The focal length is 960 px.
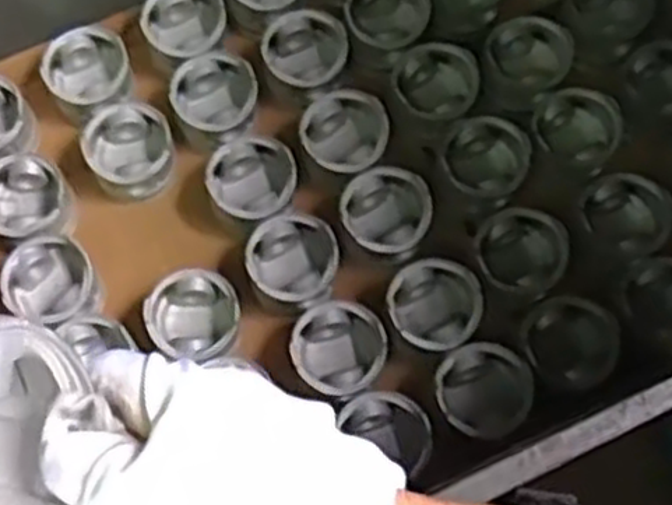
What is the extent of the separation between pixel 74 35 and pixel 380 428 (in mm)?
586

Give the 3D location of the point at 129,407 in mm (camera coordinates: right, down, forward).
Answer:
(-68, 51, 314)

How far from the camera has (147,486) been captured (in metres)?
0.301

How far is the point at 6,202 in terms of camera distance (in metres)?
1.118

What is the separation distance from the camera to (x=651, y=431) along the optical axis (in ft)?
3.909

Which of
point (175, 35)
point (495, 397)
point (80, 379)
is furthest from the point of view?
point (175, 35)

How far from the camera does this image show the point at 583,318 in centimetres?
107.3

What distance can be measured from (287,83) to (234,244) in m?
0.202

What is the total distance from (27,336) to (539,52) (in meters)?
0.977

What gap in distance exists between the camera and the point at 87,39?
1.133m

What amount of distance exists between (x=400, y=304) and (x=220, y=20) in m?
0.412

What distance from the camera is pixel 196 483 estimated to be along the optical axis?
303 millimetres

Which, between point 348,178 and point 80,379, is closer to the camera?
point 80,379

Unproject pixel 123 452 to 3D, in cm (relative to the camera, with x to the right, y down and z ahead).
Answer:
(-6.8, 6.4, 30.5)

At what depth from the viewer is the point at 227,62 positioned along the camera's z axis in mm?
1130

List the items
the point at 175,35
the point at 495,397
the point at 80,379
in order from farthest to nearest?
the point at 175,35, the point at 495,397, the point at 80,379

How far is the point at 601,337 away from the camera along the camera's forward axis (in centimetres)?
106.5

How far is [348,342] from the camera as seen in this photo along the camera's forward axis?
1.096m

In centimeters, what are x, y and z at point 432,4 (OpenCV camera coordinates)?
(11.7, -30.3, 117.1)

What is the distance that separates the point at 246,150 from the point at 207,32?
0.571 ft

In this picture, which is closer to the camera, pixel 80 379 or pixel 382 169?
pixel 80 379

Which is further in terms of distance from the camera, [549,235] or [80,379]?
[549,235]

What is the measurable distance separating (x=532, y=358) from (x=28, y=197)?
611 millimetres
